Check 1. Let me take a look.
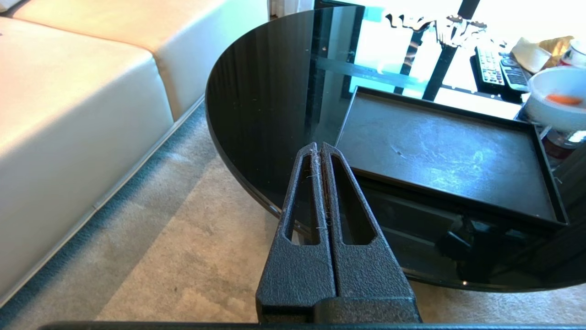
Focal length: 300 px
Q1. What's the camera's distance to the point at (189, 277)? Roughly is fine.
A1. roughly 813 millimetres

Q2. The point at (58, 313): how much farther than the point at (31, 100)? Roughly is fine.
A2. roughly 111 millimetres

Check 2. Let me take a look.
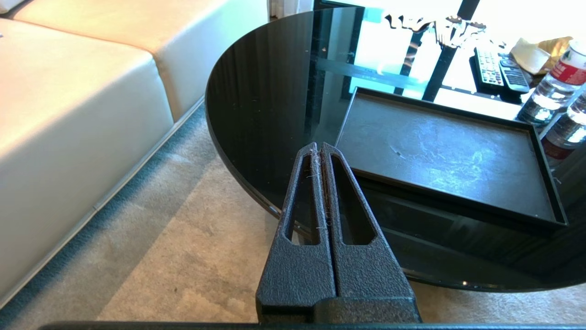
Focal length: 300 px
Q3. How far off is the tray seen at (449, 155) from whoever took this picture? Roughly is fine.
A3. roughly 529 millimetres

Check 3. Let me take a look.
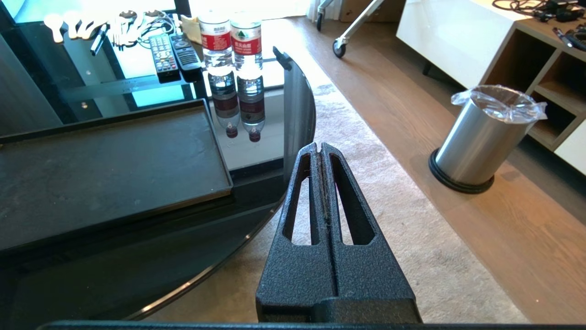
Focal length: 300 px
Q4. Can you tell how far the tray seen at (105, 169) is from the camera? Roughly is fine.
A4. roughly 481 millimetres

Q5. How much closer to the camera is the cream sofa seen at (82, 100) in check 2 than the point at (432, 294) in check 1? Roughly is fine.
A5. 142 millimetres

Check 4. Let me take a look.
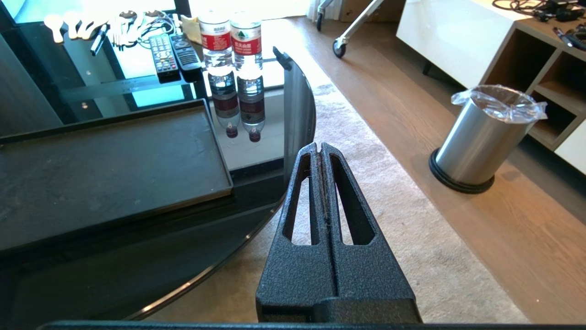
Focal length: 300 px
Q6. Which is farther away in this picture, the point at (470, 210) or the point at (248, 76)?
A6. the point at (470, 210)

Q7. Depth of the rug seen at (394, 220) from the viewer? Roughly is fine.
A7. roughly 966 millimetres

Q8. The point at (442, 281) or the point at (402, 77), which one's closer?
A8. the point at (442, 281)

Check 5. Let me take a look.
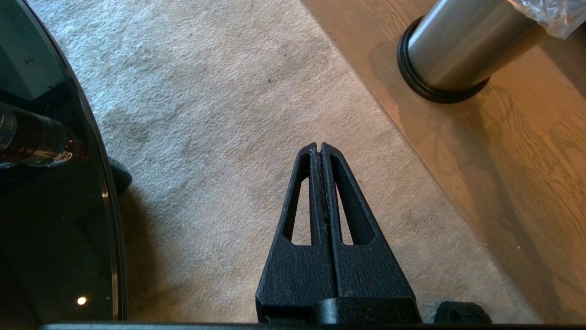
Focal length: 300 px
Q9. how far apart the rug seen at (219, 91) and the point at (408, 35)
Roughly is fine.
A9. roughly 476 millimetres

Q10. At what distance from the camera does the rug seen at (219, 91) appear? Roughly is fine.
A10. roughly 717 millimetres

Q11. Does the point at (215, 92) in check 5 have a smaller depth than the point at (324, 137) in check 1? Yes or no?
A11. no

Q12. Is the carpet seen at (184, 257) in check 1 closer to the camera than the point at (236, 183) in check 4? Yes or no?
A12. no

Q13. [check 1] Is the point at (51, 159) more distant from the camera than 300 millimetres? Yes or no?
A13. yes

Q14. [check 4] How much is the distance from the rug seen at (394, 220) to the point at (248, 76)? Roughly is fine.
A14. roughly 638 millimetres

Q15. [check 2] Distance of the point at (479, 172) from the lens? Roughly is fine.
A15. roughly 503 millimetres

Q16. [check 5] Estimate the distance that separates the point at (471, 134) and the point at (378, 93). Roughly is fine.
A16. roughly 244 millimetres

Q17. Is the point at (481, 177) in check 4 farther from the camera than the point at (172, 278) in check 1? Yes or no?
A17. yes

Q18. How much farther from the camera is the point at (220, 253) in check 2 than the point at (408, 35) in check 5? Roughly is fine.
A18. 145 millimetres

